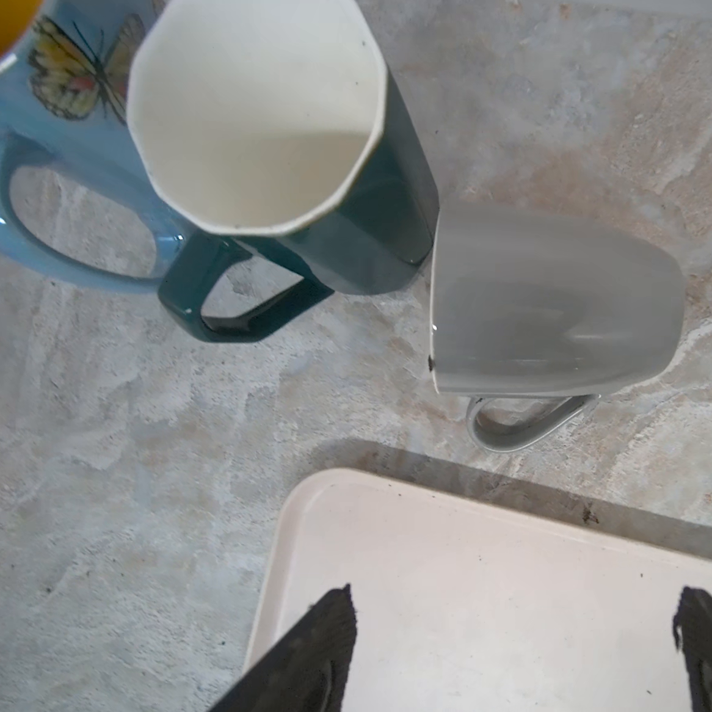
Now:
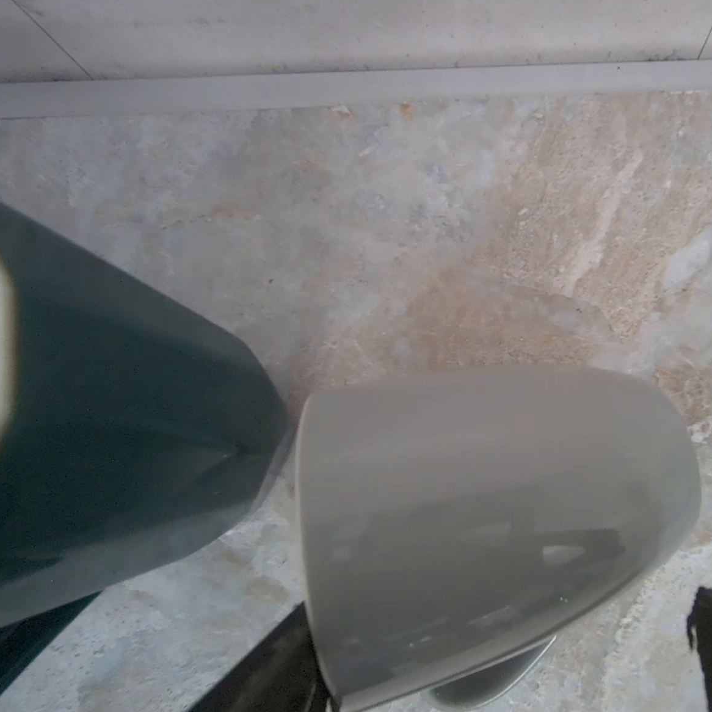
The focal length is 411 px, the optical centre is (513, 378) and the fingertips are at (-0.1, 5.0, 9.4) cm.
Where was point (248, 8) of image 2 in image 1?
out of view
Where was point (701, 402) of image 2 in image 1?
out of view
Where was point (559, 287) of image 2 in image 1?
[652, 184]
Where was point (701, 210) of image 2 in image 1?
out of view
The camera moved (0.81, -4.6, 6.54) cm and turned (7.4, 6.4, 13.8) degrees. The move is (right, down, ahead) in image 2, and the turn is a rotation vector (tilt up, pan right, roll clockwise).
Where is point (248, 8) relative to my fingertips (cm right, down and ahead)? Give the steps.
In image 1: out of view, so can't triangulate
Depth by eye ≈ 19.6 cm
Right of the camera ≈ -12.6 cm
Down from the camera ≈ -16.6 cm
Offset = (right, down, depth) - fingertips = (-12.6, -16.6, 19.6) - (-0.1, 5.0, 9.4) = (-12.5, -21.6, 10.2) cm
Between the fingers? no
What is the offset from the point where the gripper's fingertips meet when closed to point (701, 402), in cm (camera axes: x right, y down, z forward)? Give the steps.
In image 1: out of view, so can't triangulate
Depth by eye ≈ 17.9 cm
Right of the camera = (x - centre x) × depth / focal length = (701 - 513) × 17.9 / 411 = 8.2 cm
Down from the camera = (y - centre y) × depth / focal length = (402 - 378) × 17.9 / 411 = 1.0 cm
Offset = (right, down, depth) - fingertips = (8.2, 1.0, 17.9) - (-0.1, 5.0, 9.4) = (8.3, -4.0, 8.5) cm
Between the fingers? no
